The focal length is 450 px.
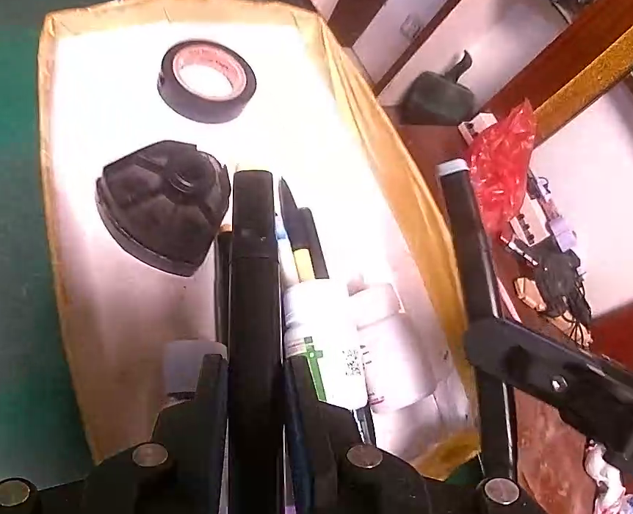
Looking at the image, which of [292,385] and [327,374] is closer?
[292,385]

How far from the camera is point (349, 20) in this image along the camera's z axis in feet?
5.059

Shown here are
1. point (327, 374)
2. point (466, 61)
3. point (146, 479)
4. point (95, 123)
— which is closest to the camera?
point (146, 479)

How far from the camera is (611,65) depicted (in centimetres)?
84.8

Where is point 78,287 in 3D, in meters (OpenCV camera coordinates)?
(-0.107, 0.014, 0.183)

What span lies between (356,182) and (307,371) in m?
0.188

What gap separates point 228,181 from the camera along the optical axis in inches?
8.90

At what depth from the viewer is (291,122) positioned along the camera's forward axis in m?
0.283

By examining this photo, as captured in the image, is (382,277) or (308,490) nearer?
(308,490)

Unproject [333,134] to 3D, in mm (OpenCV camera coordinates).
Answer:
(12, -80, 288)

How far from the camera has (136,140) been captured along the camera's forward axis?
0.228 m

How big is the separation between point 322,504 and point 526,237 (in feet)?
3.719

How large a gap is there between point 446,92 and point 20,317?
4.307 feet

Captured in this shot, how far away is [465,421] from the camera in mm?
235

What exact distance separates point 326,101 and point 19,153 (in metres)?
0.195

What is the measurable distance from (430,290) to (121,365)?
0.168m

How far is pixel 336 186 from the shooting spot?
27.9cm

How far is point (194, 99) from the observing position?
0.241 m

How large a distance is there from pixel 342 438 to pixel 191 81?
23.3 centimetres

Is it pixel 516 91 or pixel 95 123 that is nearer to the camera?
pixel 95 123

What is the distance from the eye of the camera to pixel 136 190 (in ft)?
0.636

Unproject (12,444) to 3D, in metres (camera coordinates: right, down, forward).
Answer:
(-0.124, 0.080, 0.145)

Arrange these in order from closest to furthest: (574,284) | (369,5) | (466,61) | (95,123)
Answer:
1. (95,123)
2. (574,284)
3. (466,61)
4. (369,5)
